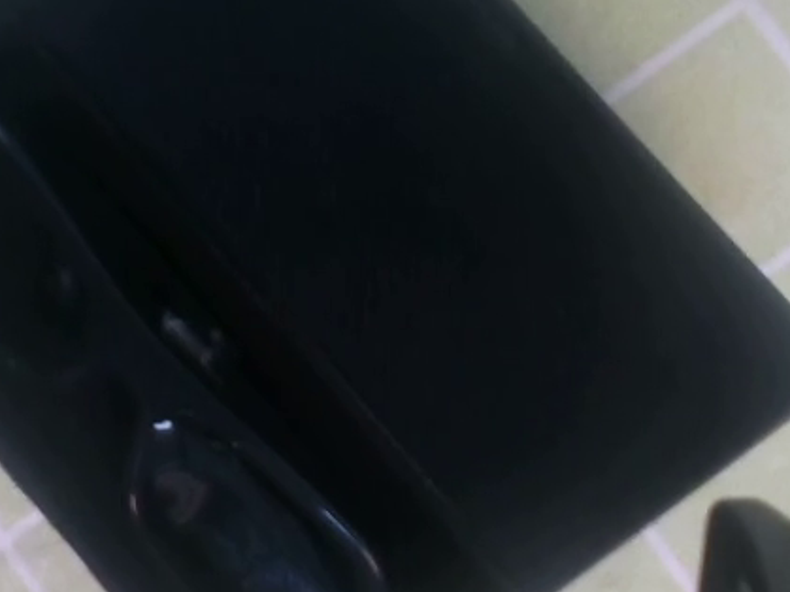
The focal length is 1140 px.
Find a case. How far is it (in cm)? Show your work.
Location: (379, 227)
Endpoints: (9, 472), (539, 32)
Size in the image = √((539 − 9)² + (472 − 32)²) = 689 px
Physical size ≈ 13.0 cm
Distance = focal length × physical size ÷ size in the image = 1140 × 13.0 ÷ 689 = 21.5 cm
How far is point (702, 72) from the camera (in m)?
0.23
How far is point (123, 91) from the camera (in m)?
0.21
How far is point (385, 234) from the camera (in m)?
0.20
